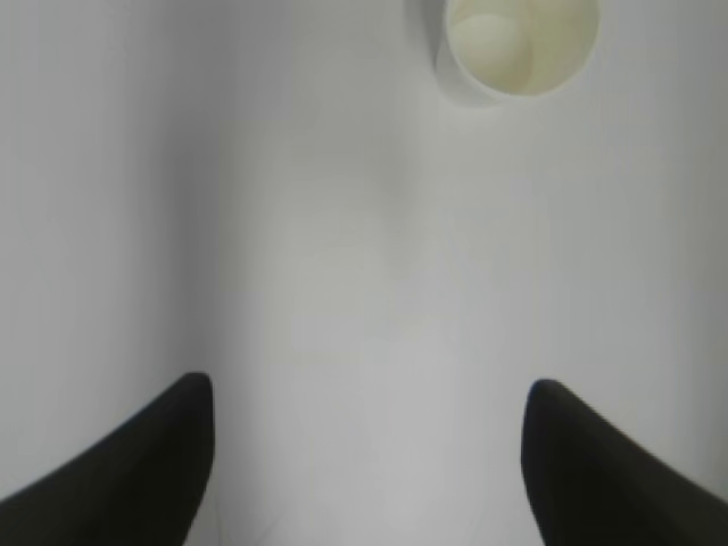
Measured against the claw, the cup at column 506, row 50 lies right.
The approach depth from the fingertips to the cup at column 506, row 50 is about 27.1 cm.
